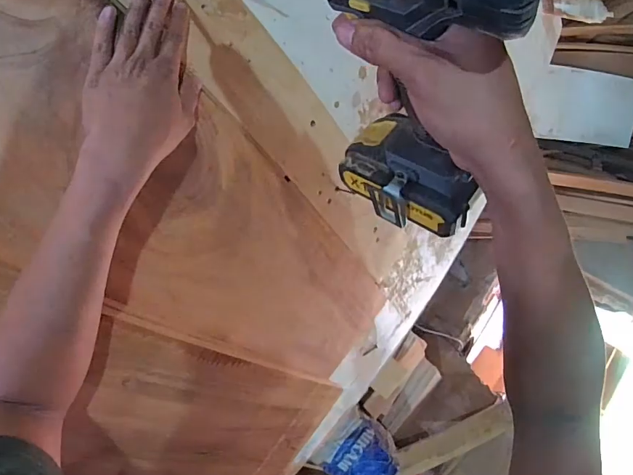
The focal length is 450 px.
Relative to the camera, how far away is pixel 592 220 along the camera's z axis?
1.978 m

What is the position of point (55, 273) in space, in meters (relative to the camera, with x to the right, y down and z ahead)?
(-0.193, 0.026, 0.291)

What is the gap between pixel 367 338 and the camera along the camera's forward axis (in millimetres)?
835

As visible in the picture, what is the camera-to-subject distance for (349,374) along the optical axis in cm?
85.2

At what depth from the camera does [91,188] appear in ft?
0.976

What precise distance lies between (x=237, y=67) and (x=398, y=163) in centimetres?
22.8

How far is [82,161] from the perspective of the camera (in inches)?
11.89

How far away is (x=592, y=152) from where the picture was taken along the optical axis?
2.043 metres

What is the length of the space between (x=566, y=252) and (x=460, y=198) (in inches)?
3.25

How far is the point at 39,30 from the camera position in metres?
0.287

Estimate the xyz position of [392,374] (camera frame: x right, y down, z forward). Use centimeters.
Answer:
(36.7, 61.4, 196.0)

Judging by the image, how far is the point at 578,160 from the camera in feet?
6.463

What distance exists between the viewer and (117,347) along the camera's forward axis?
40.3cm

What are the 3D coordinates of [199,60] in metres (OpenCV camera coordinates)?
(-0.109, -0.177, 0.408)
